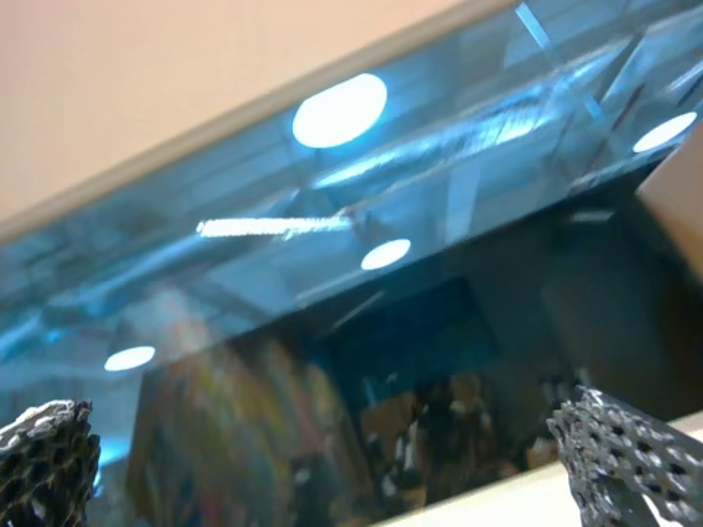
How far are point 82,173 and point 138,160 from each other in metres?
0.158

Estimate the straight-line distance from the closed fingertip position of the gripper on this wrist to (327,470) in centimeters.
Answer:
306.6

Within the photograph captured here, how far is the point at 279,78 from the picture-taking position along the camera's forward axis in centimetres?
111.4

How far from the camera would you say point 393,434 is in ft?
9.637

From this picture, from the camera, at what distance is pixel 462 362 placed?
293.3cm

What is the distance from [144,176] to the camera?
120.1 centimetres

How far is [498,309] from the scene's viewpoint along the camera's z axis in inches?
115.19

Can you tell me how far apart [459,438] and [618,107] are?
194.2 centimetres

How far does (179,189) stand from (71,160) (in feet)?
1.135

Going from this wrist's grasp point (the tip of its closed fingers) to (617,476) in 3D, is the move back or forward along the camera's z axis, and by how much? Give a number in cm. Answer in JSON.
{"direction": "back", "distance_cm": 2.0}

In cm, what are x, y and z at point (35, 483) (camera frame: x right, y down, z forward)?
(-5.4, 3.8, 7.6)

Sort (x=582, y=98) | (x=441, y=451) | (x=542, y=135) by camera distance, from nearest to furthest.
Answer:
(x=582, y=98) → (x=542, y=135) → (x=441, y=451)

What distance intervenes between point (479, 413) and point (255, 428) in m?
1.348

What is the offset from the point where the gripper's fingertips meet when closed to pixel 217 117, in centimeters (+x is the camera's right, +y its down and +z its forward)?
(-31.7, -38.8, 103.0)

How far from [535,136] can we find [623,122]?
21.07 inches

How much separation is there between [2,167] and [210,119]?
2.006ft

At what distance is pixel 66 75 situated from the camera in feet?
3.962

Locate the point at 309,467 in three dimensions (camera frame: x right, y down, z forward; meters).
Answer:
(-0.259, 1.252, 2.896)

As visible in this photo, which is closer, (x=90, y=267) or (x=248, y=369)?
(x=90, y=267)

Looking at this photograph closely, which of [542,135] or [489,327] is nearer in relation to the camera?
[542,135]

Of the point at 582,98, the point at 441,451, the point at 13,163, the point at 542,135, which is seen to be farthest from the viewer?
the point at 441,451

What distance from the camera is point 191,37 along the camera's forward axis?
3.808ft

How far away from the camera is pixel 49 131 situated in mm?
1193

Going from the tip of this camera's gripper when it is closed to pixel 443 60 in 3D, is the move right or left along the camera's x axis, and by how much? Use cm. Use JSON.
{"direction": "right", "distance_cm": 27.7}

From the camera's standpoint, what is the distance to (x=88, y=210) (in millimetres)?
1306

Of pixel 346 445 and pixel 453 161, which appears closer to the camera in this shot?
pixel 453 161

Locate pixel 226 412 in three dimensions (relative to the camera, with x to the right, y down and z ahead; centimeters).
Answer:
(-76.1, 90.1, 282.4)
